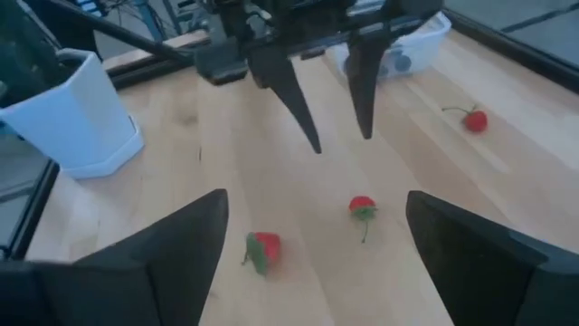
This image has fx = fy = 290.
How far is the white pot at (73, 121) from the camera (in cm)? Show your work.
Actual size ≈ 13.7 cm
Edge pixels: (50, 89), (123, 163)
Apparent size = √((123 − 50)² + (163 − 89)²) = 104 px
Depth = focal length × actual size ÷ apparent size = 290 × 13.7 ÷ 104 = 38.2 cm
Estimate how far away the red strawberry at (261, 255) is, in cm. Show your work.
Actual size ≈ 3.8 cm
Edge pixels: (259, 272), (265, 232)
Apparent size = √((265 − 259)² + (272 − 232)²) = 40 px
Depth = focal length × actual size ÷ apparent size = 290 × 3.8 ÷ 40 = 27.6 cm
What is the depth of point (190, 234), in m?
0.080
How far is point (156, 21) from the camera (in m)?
1.917
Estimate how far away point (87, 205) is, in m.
0.399
